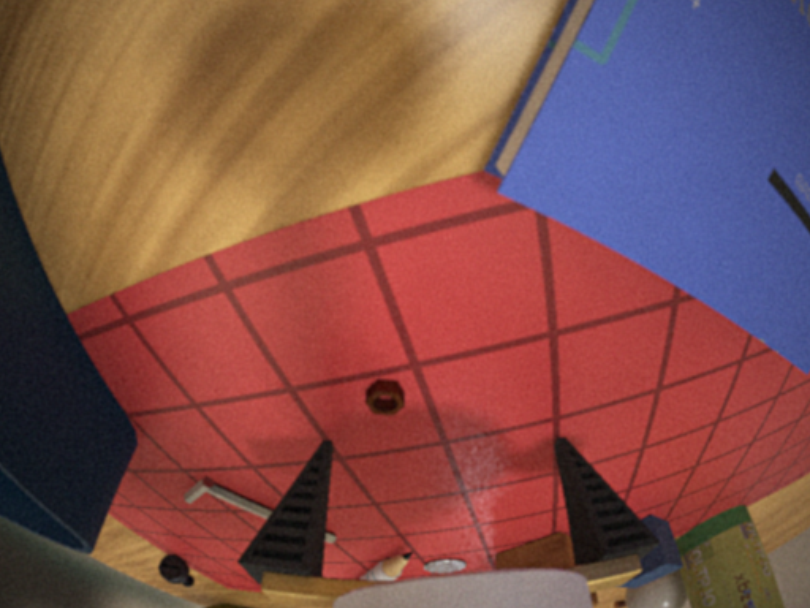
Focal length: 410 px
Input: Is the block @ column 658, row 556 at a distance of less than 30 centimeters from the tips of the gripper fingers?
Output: yes
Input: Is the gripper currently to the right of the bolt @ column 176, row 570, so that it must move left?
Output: yes
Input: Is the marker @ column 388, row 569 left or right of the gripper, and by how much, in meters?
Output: left: 0.021 meters
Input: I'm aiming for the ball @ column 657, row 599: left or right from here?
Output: right
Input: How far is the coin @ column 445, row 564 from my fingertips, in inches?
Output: 5.0 inches
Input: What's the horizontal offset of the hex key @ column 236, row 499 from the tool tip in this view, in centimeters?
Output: left: 8.6 centimeters
